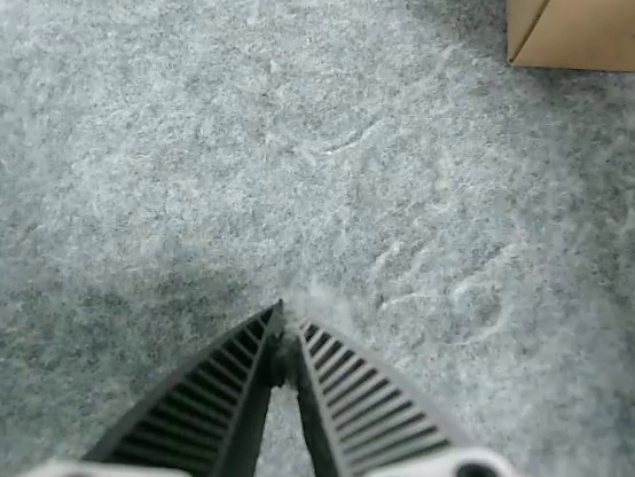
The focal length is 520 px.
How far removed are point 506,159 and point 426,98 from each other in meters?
0.035

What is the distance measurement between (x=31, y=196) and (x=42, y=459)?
0.283 ft

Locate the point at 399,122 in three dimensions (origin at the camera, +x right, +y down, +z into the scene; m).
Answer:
(0.029, -0.041, 0.182)

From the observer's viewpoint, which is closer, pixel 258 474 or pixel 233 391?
pixel 233 391

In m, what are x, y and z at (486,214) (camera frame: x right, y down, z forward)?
(0.056, -0.008, 0.172)

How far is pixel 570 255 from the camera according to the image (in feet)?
0.552

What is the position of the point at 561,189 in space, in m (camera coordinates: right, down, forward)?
(0.081, -0.016, 0.174)

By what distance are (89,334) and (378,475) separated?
0.123m

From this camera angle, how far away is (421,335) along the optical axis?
0.163 metres

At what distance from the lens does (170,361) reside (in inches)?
6.44

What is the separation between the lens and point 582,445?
0.504 ft

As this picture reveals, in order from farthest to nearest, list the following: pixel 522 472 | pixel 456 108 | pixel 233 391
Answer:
1. pixel 456 108
2. pixel 522 472
3. pixel 233 391

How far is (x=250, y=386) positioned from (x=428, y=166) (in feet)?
0.344

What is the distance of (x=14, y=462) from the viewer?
0.516 feet

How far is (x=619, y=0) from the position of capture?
0.151 m

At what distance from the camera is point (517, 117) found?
7.14 inches

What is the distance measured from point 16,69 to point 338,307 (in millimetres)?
149

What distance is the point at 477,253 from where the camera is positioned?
0.169 metres

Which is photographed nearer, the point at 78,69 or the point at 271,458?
the point at 271,458

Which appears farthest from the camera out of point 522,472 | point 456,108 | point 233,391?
point 456,108

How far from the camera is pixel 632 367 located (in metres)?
0.159

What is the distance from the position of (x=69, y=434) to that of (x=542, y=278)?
0.156 meters

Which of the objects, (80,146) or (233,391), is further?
(80,146)
